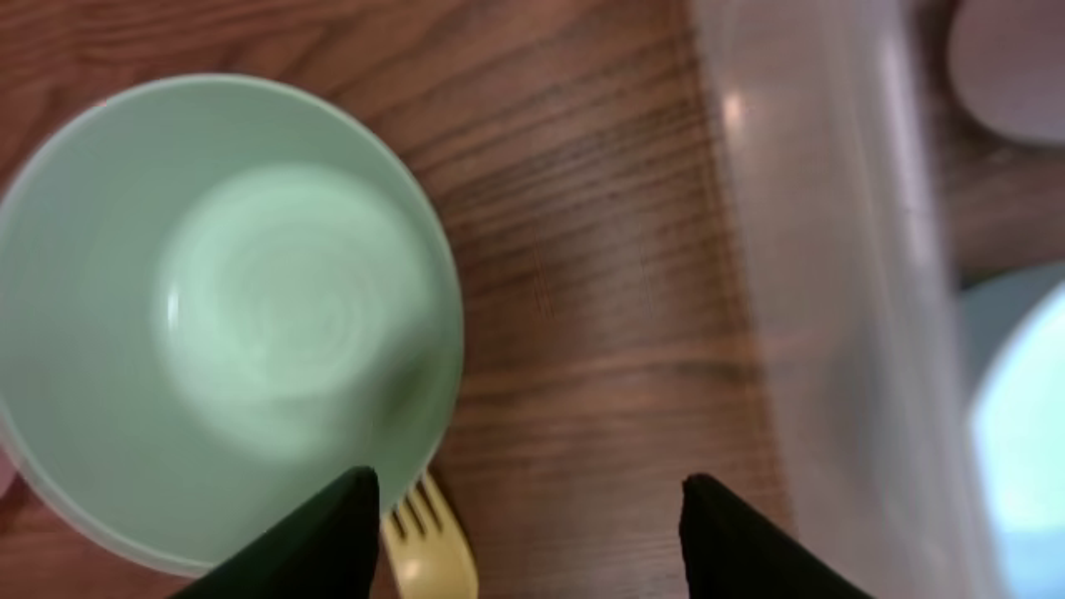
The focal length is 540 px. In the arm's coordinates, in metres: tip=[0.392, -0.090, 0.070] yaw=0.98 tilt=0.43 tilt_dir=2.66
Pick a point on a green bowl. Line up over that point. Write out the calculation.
Green bowl: pixel (230, 300)
Where the gripper would land: (543, 399)
Error right in the image: about -0.103 m
Error up in the image: about 0.031 m
Image right, in the arm's axes = (cos(yaw), sin(yaw)) = (cos(0.98), sin(0.98)) = (0.557, 0.830)
Image up, in the arm's axes = (-sin(yaw), cos(yaw)) = (-0.830, 0.557)
Move = error right * image right + error up * image up = -0.103 * (0.557, 0.830) + 0.031 * (-0.830, 0.557) = (-0.083, -0.068) m
New position = tip + move = (0.392, -0.090) + (-0.083, -0.068) = (0.309, -0.158) m
Distance to move = sqrt((-0.083)^2 + (-0.068)^2) = 0.107 m
Lined up already (within 0.02 m)? 0.107 >= 0.02, so no
